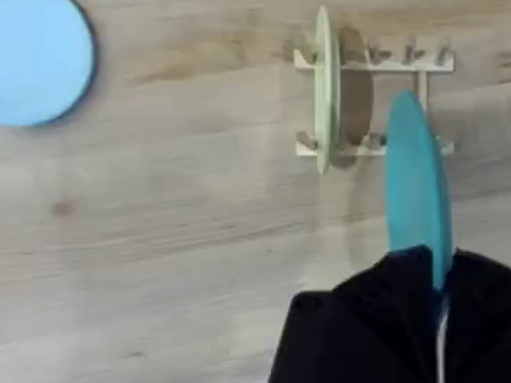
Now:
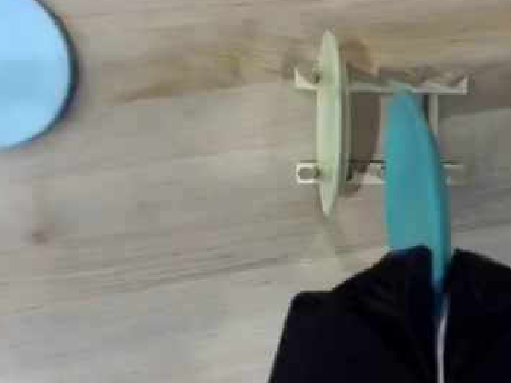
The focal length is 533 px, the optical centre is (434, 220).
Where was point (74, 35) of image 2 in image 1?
[97, 24]
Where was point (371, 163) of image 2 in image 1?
[365, 136]
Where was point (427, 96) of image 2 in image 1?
[416, 74]
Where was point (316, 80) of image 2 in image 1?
[313, 60]
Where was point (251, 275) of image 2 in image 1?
[255, 244]
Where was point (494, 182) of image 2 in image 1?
[482, 155]
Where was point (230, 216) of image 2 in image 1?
[236, 188]
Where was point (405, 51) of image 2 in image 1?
[396, 34]
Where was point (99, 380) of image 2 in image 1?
[113, 345]
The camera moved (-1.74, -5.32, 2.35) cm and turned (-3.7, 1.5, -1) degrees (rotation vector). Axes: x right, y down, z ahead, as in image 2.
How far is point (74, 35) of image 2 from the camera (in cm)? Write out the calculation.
Match in image 1: (97, 24)
Lens distortion: small
Corrected for the turn = (97, 24) rotated by (3.7, -1.5, 1) degrees = (72, -26)
Disparity in y = -26 - 35 = -61 px
Pixels from centre = -26 - 220 = -246 px
Depth = (focal length · move down - pixels from centre · move ahead) / disparity = (533 · (-5.32) - (-246) · 2.35) / (-61) = (-2835.56 - (-578.1)) / (-61) = -2257.46 / (-61) = 37.0 cm
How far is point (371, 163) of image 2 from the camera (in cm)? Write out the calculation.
Match in image 1: (365, 136)
Lens distortion: small
Corrected for the turn = (365, 136) rotated by (3.7, -1.5, 1) degrees = (352, 99)
Disparity in y = 99 - 163 = -64 px
Pixels from centre = 99 - 220 = -121 px
Depth = (focal length · move down - pixels from centre · move ahead) / disparity = (533 · (-5.32) - (-121) · 2.35) / (-64) = (-2835.56 - (-284.35)) / (-64) = -2551.21 / (-64) = 39.9 cm
